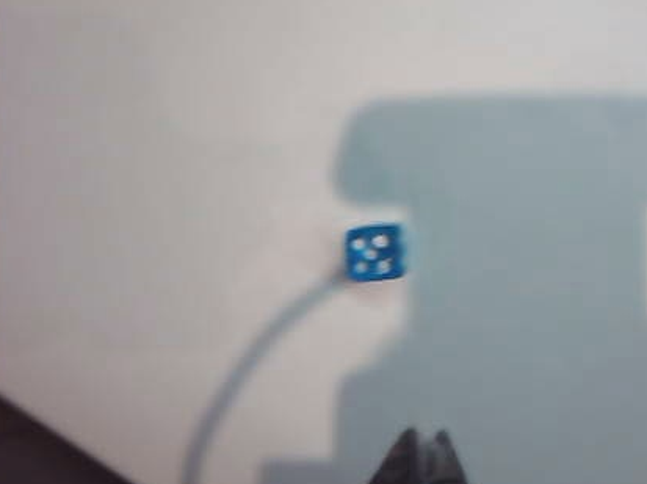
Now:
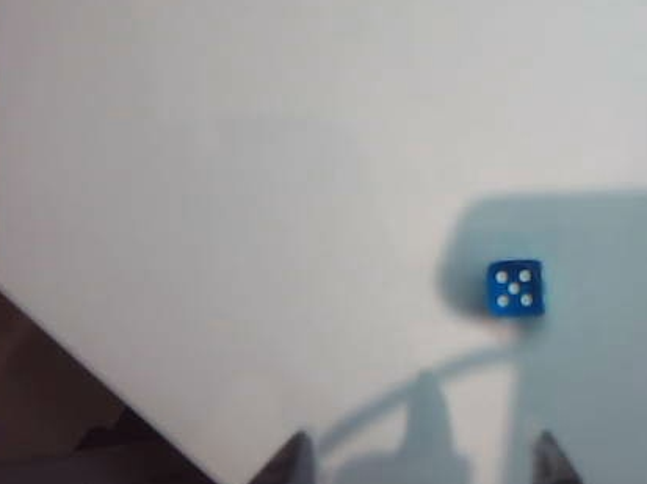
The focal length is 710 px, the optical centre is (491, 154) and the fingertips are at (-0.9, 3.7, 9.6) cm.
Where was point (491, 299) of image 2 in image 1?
[349, 266]
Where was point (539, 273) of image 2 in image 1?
[398, 237]
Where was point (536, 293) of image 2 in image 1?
[395, 258]
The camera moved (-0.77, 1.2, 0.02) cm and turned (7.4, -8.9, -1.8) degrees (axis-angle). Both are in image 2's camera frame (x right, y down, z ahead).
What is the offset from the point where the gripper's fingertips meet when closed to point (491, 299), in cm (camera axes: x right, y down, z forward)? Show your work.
Match in image 1: (349, 266)
Lens distortion: small
With the camera's turn undone = (349, 266) rotated by (-7.4, 8.9, 1.8) degrees = (454, 357)
Parallax in y = 357 − 299 = 58 px
Pixels from centre = 357 − 154 = 203 px
Depth = (focal length × move down − pixels from centre × move ahead) / parallax = (710 × 1.2 − 203 × 0.02) / 58 = (852 − 4.06) / 58 = 847.94 / 58 = 14.6 cm
Right of the camera = (x − centre x) × depth / focal length = (491 − 491) × 14.6 / 710 = 0.0 cm
Down from the camera = (y − centre y) × depth / focal length = (299 − 154) × 14.6 / 710 = 3.0 cm
From the fingertips = (right, down, depth) − fingertips = (0.0, 3.0, 14.6) − (-0.9, 3.7, 9.6) = (0.9, -0.7, 5.0) cm
Would the fingertips close on that exact spot? no
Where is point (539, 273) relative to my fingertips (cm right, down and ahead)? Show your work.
Match in image 1: (398, 237)
Lens distortion: small
With the camera's turn undone = (398, 237) rotated by (-7.4, 8.9, 1.8) degrees = (504, 330)
Parallax in y = 330 − 273 = 57 px
Pixels from centre = 330 − 154 = 176 px
Depth = (focal length × move down − pixels from centre × move ahead) / parallax = (710 × 1.2 − 176 × 0.02) / 57 = (852 − 3.52) / 57 = 848.48 / 57 = 14.9 cm
Right of the camera = (x − centre x) × depth / focal length = (539 − 491) × 14.9 / 710 = 1.0 cm
Down from the camera = (y − centre y) × depth / focal length = (273 − 154) × 14.9 / 710 = 2.5 cm
From the fingertips = (right, down, depth) − fingertips = (1.0, 2.5, 14.9) − (-0.9, 3.7, 9.6) = (1.9, -1.2, 5.3) cm
Would the fingertips close on that exact spot? no
